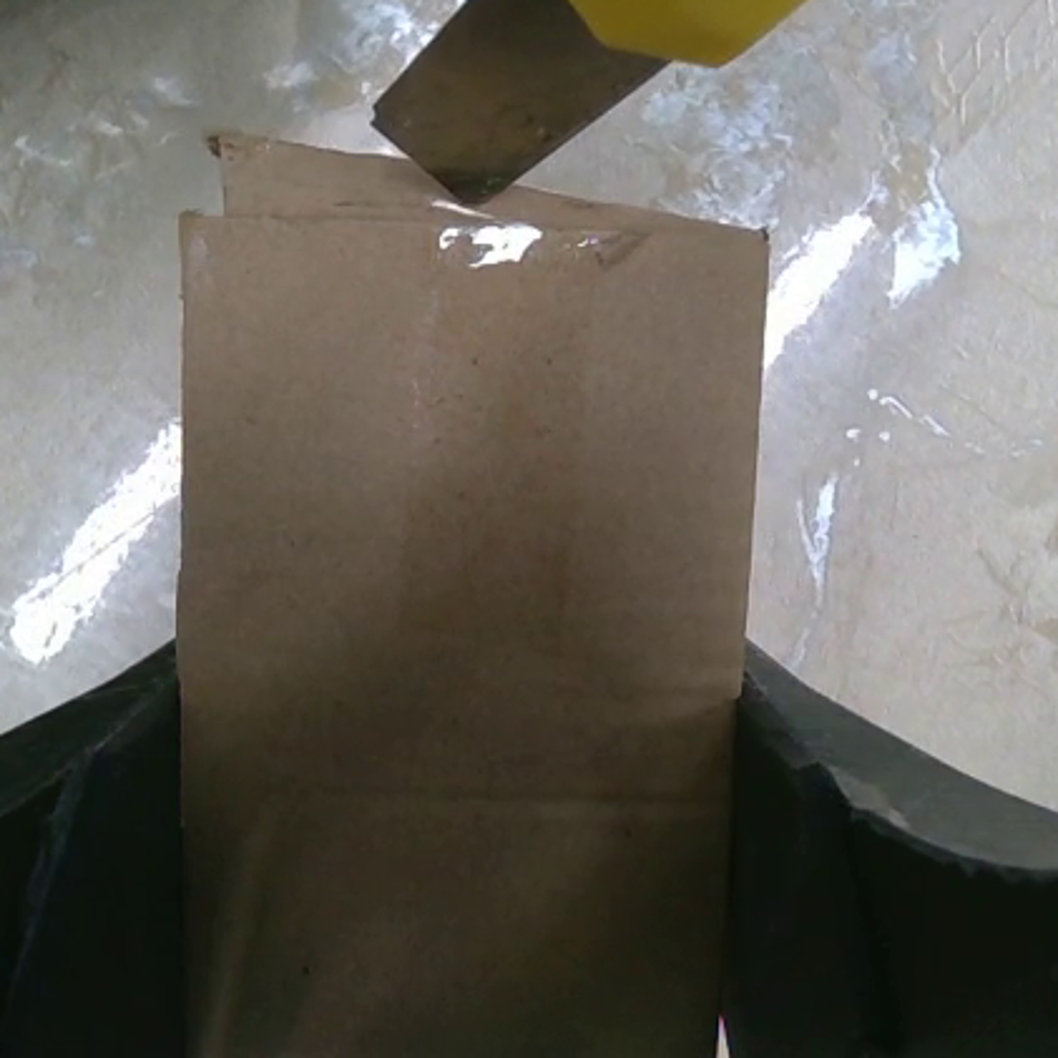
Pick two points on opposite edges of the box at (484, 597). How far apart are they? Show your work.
Actual span: about 6.0 cm
Edges: (179, 595), (745, 599)
Apparent span = sqrt((745 - 179)^2 + (599 - 595)^2) = 566 px
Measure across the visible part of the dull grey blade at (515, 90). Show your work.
Actual span: about 1.5 cm
Edges: (444, 27), (568, 137)
Apparent span = sqrt((568 - 444)^2 + (137 - 27)^2) = 166 px
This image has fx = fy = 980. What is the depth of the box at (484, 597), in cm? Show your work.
Depth = focal length * actual span / apparent span = 980 * 6.0 / 566 = 10.4 cm
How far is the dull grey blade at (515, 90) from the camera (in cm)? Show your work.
Depth = focal length * actual span / apparent span = 980 * 1.5 / 166 = 8.9 cm
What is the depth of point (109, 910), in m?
0.088
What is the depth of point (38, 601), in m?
0.207
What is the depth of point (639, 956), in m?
0.108
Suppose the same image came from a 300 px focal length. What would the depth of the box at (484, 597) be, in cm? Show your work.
Depth = focal length * actual span / apparent span = 300 * 6.0 / 566 = 3.2 cm
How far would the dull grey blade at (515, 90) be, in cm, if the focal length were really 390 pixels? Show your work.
Depth = focal length * actual span / apparent span = 390 * 1.5 / 166 = 3.5 cm
